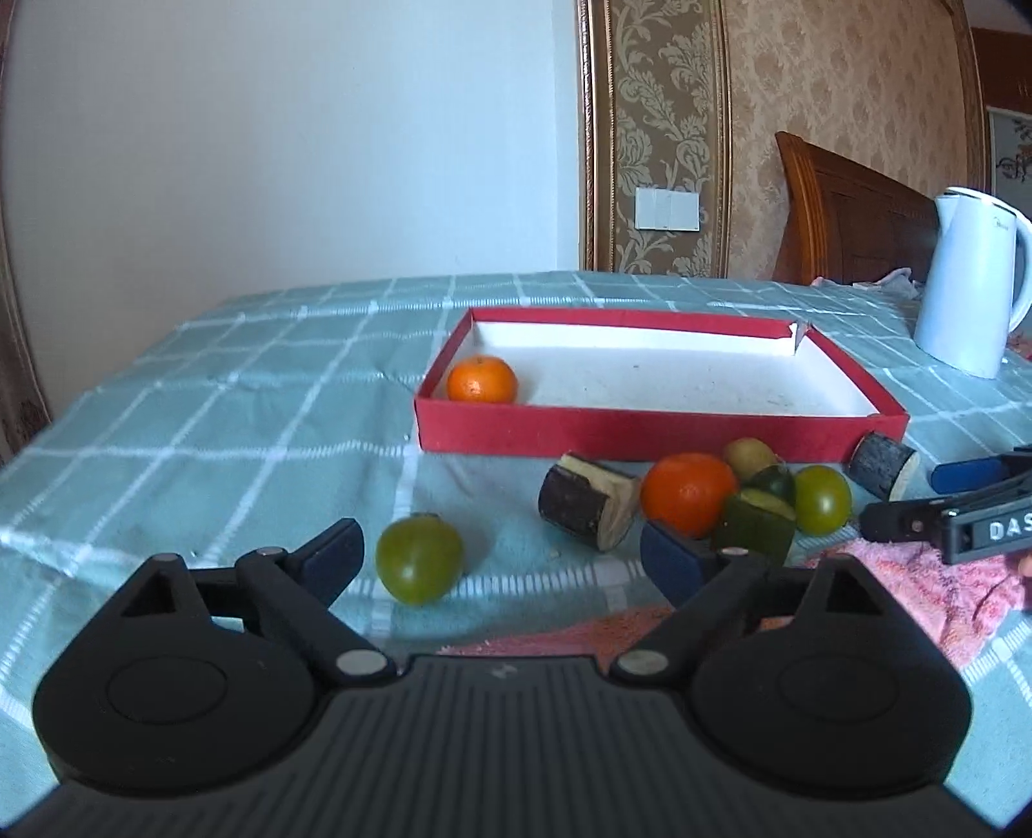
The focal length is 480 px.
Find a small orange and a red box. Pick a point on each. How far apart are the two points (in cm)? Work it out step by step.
Small orange: pixel (482, 380), depth ≈ 27.8 cm
Red box: pixel (645, 436), depth ≈ 24.5 cm
Gap in the image plane ≈ 9.2 cm
Depth gap = 27.8 - 24.5 = 3.3 cm
Distance = √(gap in the image plane² + depth gap²) = √(9.2² + 3.3²) = 9.8 cm
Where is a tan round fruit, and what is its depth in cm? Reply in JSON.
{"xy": [749, 457], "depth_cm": 21.9}
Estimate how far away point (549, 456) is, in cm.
25.9
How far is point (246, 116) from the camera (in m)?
0.67
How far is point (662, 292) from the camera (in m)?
0.61
